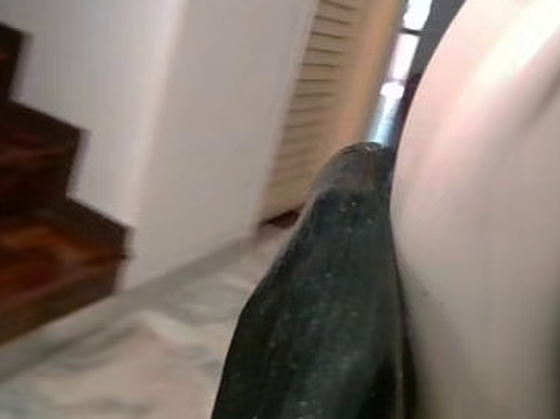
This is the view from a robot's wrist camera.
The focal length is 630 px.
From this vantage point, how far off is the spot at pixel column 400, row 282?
about 66mm
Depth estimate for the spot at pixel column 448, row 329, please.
about 66mm
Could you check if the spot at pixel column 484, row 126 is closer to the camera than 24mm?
nope
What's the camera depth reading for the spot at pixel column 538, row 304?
about 63mm
